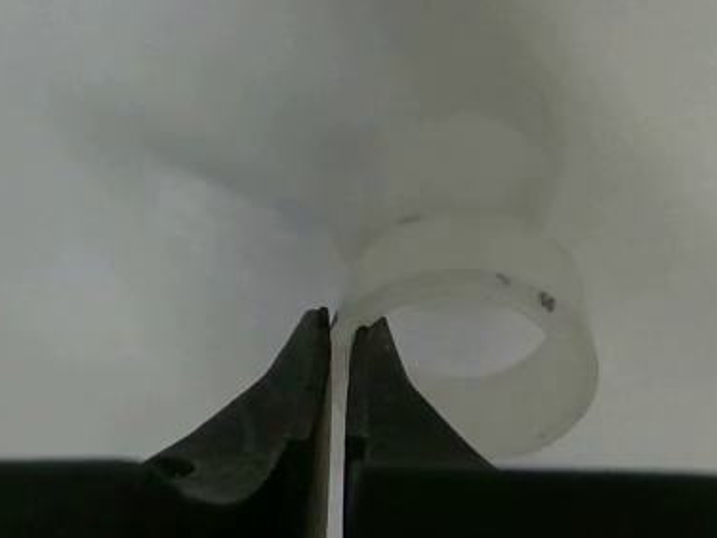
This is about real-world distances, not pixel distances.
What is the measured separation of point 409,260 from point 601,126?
5.2 centimetres

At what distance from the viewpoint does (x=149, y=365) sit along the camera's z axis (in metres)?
0.18

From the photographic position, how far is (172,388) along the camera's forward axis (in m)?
0.18

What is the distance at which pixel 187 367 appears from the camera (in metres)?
0.18

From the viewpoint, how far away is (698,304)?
0.21 m

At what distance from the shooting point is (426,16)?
139mm

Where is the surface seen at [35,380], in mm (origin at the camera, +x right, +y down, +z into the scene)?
(-74, 26, 175)

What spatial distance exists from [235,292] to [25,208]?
0.05m

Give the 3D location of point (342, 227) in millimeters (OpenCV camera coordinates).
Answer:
(-4, -9, 165)

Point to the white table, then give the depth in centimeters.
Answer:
[35, 67], 13.0 centimeters

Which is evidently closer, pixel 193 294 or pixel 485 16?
pixel 485 16

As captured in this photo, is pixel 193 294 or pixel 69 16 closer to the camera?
pixel 69 16

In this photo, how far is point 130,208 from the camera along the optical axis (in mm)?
152

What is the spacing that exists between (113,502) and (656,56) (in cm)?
15.2

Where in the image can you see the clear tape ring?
(483, 334)

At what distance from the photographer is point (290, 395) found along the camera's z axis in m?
0.10

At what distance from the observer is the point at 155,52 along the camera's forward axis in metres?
0.13

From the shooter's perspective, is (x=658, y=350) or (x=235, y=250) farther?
(x=658, y=350)

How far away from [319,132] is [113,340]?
2.70 inches
